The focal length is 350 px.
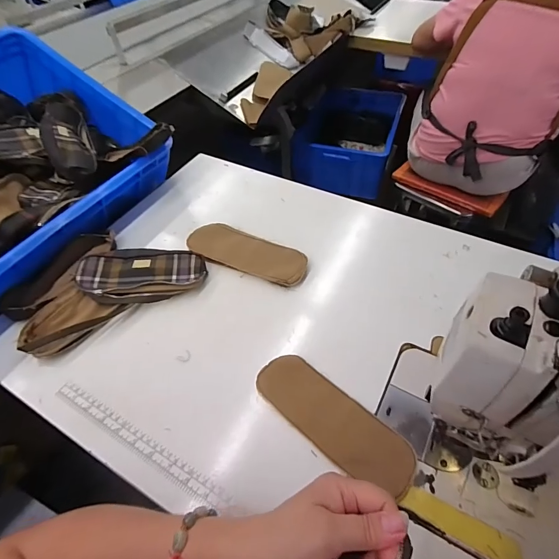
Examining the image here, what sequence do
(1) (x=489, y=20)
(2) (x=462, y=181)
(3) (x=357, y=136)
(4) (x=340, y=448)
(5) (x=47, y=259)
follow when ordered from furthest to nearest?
(3) (x=357, y=136) → (2) (x=462, y=181) → (1) (x=489, y=20) → (5) (x=47, y=259) → (4) (x=340, y=448)

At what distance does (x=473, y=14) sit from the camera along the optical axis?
84.6 centimetres

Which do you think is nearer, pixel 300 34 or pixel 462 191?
pixel 462 191

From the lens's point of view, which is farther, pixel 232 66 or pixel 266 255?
pixel 232 66

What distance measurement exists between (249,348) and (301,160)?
3.282 ft

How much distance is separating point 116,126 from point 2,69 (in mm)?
210

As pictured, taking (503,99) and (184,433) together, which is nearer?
(184,433)

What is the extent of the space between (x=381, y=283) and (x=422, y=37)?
0.938 meters

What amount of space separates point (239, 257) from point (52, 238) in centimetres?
27.2

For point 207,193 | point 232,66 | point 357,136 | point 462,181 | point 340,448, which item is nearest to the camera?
point 340,448

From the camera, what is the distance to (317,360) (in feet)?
1.468

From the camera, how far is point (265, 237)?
0.568m

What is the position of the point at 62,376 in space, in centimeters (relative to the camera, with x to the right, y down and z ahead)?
(-27.2, 12.2, 44.2)

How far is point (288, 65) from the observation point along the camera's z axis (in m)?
1.153

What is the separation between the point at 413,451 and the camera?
367 mm

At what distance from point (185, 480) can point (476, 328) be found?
317 mm

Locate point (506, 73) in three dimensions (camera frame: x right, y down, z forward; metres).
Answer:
(0.525, -0.476, 0.812)

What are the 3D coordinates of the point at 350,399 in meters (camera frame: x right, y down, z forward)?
(0.082, 0.138, 0.404)

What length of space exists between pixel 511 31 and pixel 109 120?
2.903 feet

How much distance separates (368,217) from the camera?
584 mm

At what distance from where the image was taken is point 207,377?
1.437 ft

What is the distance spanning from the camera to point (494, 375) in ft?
0.703

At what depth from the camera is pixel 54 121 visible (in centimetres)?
61.9
